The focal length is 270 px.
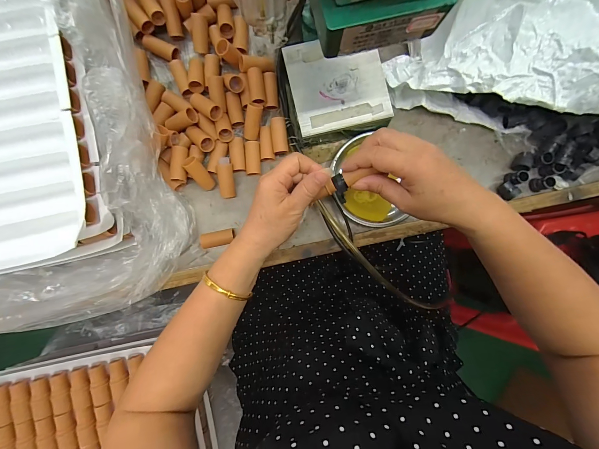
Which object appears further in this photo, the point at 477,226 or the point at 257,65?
the point at 257,65

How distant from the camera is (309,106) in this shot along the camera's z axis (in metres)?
0.350

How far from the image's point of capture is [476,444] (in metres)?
0.175

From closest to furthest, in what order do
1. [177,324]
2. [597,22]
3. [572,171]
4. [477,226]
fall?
1. [477,226]
2. [177,324]
3. [597,22]
4. [572,171]

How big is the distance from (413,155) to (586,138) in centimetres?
33.4

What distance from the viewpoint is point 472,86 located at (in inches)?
12.87

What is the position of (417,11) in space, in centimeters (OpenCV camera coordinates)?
(8.2, -14.8, 18.9)

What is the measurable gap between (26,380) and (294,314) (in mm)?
430

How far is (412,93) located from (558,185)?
0.251 meters

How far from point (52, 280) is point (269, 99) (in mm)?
355

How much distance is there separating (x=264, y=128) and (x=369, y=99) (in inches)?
5.71

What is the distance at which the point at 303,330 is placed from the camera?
0.375 metres

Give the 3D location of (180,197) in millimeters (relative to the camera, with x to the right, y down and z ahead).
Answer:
(-167, -37, 381)

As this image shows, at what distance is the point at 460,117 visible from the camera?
15.48 inches

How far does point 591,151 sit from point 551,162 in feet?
0.149

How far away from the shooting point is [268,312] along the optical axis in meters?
0.448

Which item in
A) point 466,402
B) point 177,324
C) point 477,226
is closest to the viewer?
point 466,402

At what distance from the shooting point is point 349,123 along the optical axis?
350mm

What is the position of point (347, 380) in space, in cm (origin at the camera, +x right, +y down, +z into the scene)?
(5.1, 16.7, 29.0)

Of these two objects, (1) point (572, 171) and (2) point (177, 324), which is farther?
(1) point (572, 171)

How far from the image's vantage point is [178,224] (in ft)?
1.193

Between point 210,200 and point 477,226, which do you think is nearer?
point 477,226

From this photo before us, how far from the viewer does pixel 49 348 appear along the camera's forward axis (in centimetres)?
58.5
